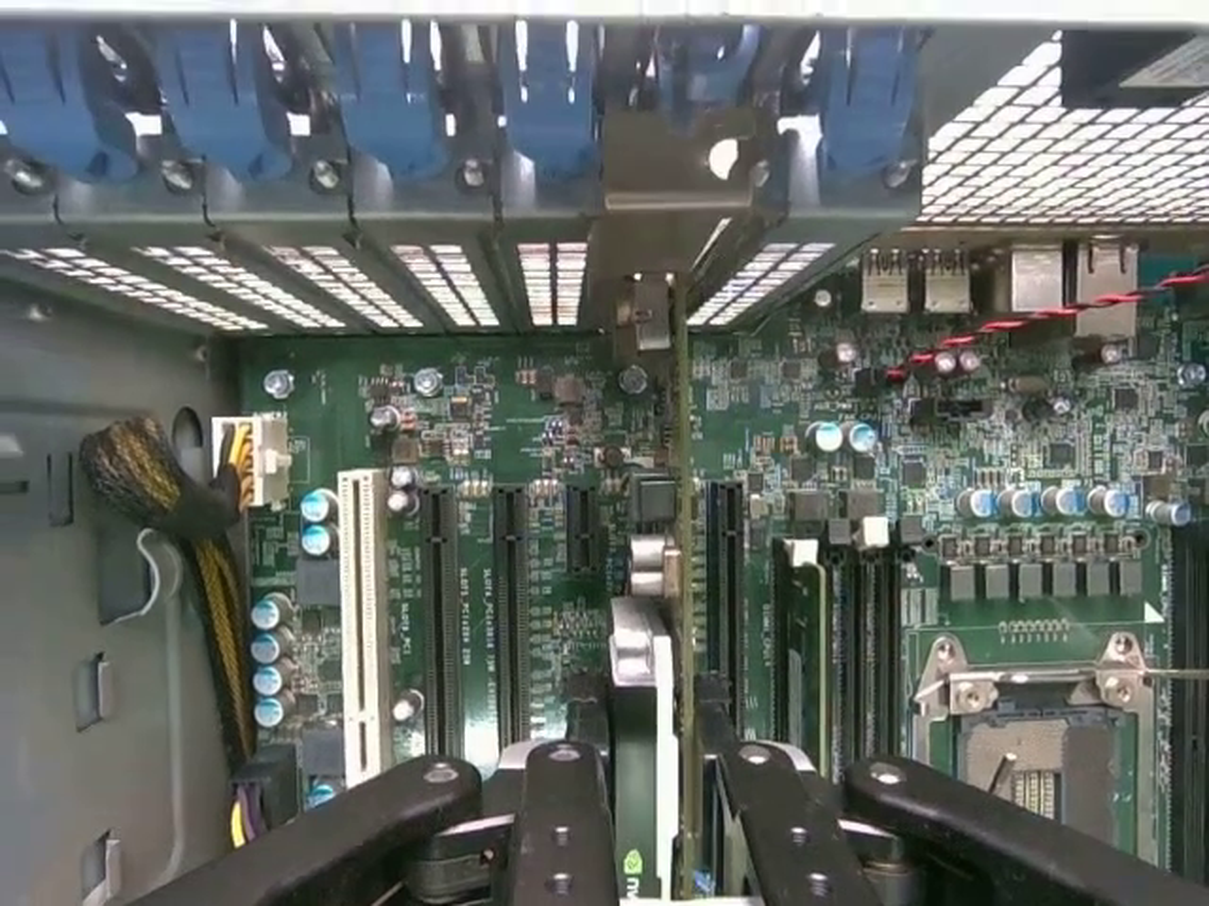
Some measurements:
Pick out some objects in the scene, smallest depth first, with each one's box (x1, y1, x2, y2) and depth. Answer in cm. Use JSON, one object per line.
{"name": "black yellow cable bundle", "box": [81, 417, 255, 774], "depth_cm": 14.2}
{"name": "black yellow cable bundle", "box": [230, 785, 266, 847], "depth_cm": 18.4}
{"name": "green motherboard", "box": [242, 293, 1209, 863], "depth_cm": 21.9}

